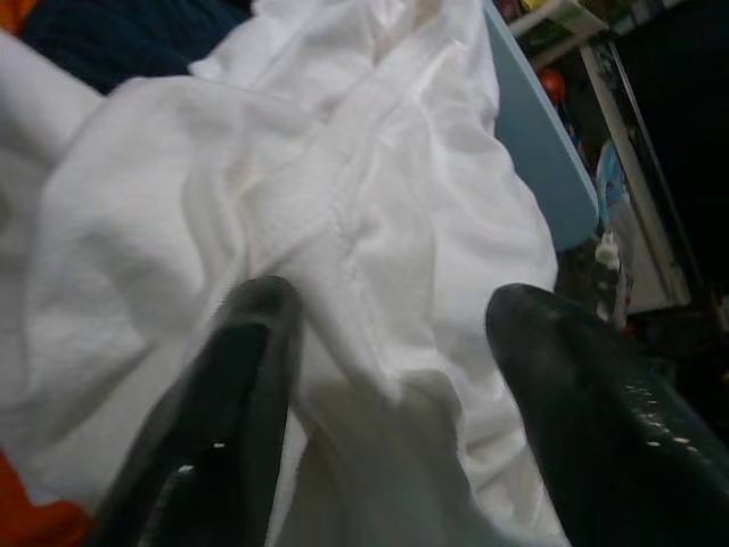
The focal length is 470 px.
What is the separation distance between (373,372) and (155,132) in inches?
3.06

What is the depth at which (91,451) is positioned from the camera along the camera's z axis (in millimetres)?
100

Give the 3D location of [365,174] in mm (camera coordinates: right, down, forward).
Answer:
(-1, -31, 143)

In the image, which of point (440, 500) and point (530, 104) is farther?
point (530, 104)

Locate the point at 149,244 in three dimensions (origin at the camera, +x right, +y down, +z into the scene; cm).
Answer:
(-4.8, -0.7, 10.1)

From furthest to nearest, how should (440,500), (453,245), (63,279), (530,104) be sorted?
(530,104) → (453,245) → (440,500) → (63,279)

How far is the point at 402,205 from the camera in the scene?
146mm

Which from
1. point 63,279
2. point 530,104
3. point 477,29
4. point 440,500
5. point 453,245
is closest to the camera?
point 63,279

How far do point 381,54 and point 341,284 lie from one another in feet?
0.560

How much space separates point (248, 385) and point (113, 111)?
0.268 feet

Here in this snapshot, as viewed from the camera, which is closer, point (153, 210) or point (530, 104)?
point (153, 210)

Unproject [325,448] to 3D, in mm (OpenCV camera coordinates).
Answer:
(-11, 41, 111)

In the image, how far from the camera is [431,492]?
11.7 centimetres

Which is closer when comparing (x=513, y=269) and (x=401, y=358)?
(x=401, y=358)

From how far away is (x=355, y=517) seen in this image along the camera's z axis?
11.6cm

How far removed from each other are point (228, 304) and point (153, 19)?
137mm

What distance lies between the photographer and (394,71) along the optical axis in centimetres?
22.3

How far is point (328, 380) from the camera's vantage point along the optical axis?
105mm

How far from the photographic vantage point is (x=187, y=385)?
6.6 cm

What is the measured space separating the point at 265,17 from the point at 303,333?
6.18 inches

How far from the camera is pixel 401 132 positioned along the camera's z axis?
192 mm

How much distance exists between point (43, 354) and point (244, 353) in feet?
0.177

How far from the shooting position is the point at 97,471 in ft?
0.329
